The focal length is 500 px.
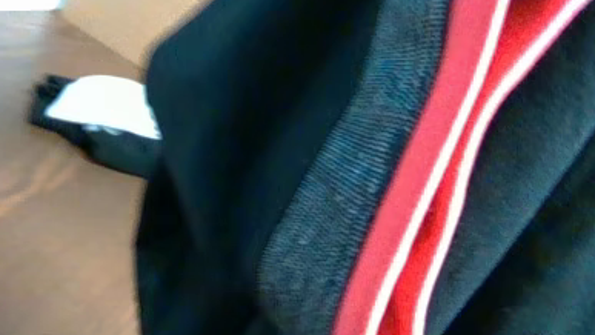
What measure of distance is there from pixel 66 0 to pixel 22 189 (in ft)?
2.00

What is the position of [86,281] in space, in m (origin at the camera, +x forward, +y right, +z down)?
(0.448, -0.194, 0.105)

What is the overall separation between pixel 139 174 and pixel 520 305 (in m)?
0.57

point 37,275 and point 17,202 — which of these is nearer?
point 37,275

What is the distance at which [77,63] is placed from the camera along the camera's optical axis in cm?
84.4

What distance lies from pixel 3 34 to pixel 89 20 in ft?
0.70

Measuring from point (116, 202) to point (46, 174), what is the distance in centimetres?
8.1

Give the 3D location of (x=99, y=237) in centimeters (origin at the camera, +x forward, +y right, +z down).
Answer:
(50.9, -20.7, 7.3)

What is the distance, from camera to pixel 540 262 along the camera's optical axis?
0.14 m

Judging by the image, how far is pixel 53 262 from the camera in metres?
0.45

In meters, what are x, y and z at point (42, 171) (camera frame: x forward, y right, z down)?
(0.547, -0.286, 0.004)

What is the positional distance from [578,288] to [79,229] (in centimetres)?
47.3

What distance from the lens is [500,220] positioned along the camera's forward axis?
0.393 ft

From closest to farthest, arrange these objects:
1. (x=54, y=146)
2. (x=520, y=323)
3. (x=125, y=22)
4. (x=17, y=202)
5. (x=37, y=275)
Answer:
(x=520, y=323), (x=37, y=275), (x=17, y=202), (x=54, y=146), (x=125, y=22)

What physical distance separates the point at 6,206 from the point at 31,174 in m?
0.07

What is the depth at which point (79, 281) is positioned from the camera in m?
0.44

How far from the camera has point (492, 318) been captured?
13.8cm

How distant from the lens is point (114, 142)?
2.036 feet

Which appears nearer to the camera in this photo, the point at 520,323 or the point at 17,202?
the point at 520,323

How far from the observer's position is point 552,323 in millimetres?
136

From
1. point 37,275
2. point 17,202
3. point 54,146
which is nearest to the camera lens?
point 37,275

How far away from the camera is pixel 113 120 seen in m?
0.64
